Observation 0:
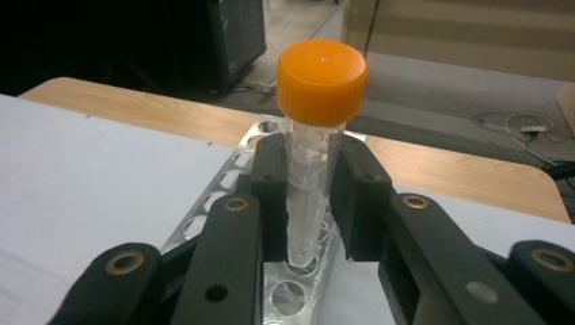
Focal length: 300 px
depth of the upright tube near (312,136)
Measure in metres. 0.068
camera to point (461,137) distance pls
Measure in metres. 1.430
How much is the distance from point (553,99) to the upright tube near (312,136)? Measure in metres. 2.242
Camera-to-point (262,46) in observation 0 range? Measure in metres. 1.970
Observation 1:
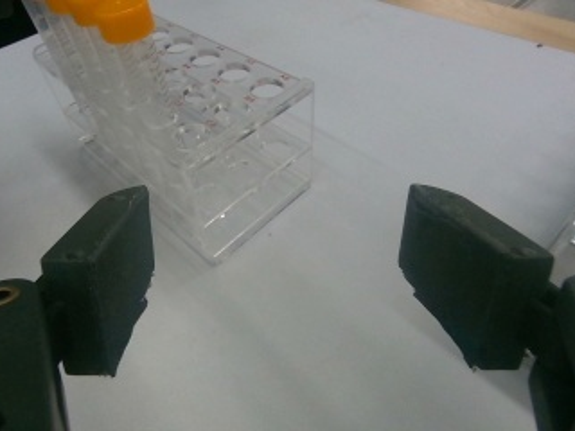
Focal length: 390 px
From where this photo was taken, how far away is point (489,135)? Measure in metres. 0.267
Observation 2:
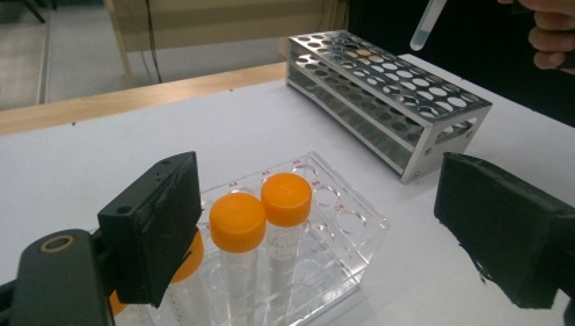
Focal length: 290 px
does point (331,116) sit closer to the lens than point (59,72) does yes
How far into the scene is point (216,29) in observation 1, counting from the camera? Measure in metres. 0.376
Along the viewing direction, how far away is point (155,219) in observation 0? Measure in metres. 0.285
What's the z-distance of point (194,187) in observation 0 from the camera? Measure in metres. 0.315
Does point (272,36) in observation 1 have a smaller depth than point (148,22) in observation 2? yes
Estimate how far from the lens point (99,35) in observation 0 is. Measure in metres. 1.255
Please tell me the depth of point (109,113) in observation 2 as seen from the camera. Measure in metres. 0.393
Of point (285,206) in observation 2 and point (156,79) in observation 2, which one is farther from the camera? point (156,79) in observation 2
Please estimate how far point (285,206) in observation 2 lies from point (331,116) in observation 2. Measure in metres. 0.299
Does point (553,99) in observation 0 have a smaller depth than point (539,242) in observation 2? no
